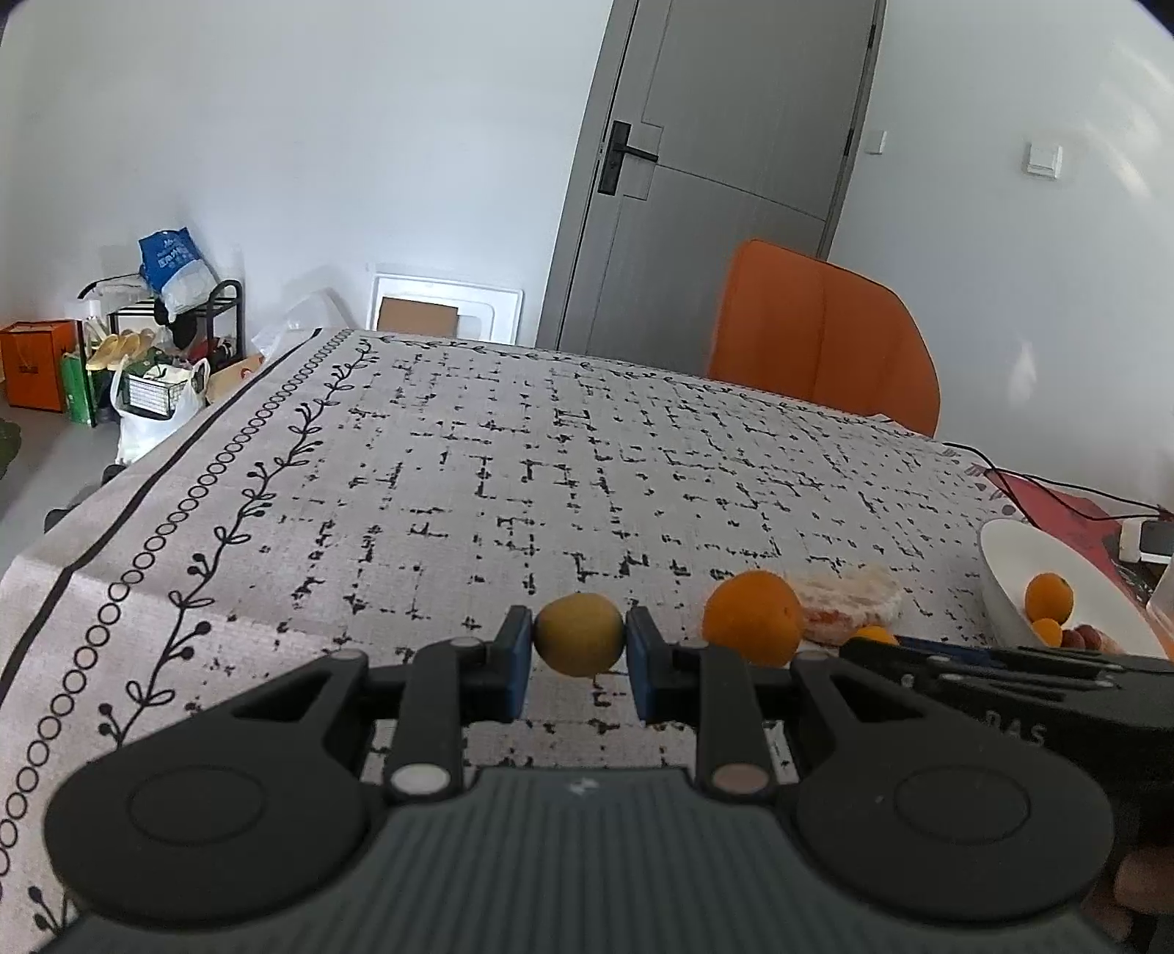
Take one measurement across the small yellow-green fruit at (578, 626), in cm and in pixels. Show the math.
Physical size ≈ 2.2 cm
Endpoints: (578, 594), (578, 676)
Size in pixels = 676 − 594 = 82 px
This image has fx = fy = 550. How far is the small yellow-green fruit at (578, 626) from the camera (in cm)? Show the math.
Distance = focal length × physical size ÷ size in pixels = 550 × 2.2 ÷ 82 = 14.8 cm
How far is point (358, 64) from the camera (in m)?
1.129
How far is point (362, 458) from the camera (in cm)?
27.1
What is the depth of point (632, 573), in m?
0.235
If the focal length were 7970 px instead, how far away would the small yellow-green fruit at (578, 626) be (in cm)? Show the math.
Distance = focal length × physical size ÷ size in pixels = 7970 × 2.2 ÷ 82 = 213.8 cm
